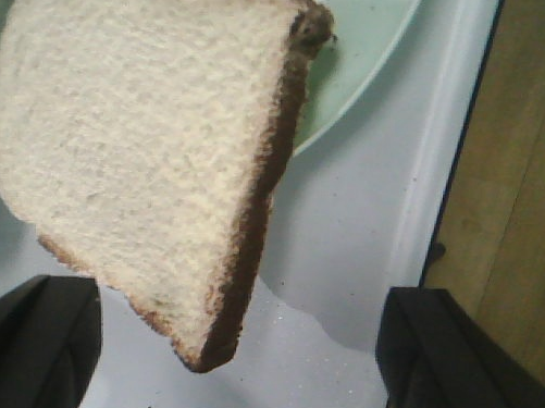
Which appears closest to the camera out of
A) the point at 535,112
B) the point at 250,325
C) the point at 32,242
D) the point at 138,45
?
the point at 138,45

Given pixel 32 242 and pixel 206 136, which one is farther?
pixel 32 242

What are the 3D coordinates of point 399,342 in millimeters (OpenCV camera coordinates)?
(24, 26, 102)

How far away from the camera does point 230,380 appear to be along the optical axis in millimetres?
211

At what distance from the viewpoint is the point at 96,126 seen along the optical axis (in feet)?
0.605

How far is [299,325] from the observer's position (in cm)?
19.1

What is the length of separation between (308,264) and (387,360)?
0.265 feet

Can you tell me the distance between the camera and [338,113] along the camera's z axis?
159 mm

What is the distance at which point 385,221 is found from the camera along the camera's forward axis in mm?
171

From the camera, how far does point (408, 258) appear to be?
0.168 meters

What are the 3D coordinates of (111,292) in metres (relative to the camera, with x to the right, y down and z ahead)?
(-0.075, 0.041, 0.247)

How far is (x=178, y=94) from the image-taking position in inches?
6.32

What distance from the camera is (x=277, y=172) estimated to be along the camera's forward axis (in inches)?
5.82

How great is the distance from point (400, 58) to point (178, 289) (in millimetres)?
96

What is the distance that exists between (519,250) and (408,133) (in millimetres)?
837

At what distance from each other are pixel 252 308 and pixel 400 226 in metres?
0.067

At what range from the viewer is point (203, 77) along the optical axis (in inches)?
6.06

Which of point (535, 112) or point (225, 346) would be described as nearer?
point (225, 346)

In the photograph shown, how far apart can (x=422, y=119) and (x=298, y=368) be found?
3.79 inches

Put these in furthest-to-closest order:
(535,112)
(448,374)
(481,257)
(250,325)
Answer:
1. (481,257)
2. (535,112)
3. (250,325)
4. (448,374)

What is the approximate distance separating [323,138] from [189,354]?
0.268 feet

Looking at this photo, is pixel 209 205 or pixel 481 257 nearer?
pixel 209 205

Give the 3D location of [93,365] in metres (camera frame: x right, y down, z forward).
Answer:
(-0.035, 0.031, 0.103)
